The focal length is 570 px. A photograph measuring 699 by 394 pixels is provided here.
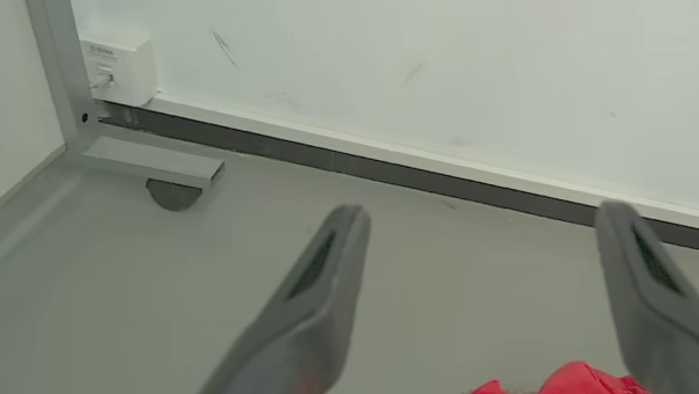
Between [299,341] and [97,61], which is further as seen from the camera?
[97,61]

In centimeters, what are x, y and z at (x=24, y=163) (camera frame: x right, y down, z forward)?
(-36.1, -3.9, 71.8)

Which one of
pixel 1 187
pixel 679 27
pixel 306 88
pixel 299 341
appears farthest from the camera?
pixel 306 88

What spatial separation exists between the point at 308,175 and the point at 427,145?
19.0 centimetres

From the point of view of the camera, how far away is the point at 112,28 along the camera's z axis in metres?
0.85

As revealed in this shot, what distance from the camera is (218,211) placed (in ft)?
2.71

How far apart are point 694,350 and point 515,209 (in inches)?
31.74

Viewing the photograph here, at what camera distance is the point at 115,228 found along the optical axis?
792 millimetres

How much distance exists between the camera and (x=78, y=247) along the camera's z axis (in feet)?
2.51

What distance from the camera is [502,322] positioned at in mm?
695

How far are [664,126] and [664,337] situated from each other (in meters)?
0.74

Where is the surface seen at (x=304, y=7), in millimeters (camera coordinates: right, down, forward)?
(-55, -247, 751)

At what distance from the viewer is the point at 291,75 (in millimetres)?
822

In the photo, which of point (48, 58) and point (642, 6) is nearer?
point (642, 6)

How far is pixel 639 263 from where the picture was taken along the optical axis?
8.2 cm

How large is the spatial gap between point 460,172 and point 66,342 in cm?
51.8

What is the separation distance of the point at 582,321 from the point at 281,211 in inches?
17.24

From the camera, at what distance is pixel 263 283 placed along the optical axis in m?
0.73

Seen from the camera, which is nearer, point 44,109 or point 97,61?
point 44,109

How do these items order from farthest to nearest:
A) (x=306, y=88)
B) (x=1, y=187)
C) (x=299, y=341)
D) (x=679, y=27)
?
(x=306, y=88)
(x=1, y=187)
(x=679, y=27)
(x=299, y=341)

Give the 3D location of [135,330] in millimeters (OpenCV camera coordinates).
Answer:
(-226, 145, 676)

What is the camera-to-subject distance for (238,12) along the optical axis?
2.574ft

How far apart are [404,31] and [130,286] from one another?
1.485 feet
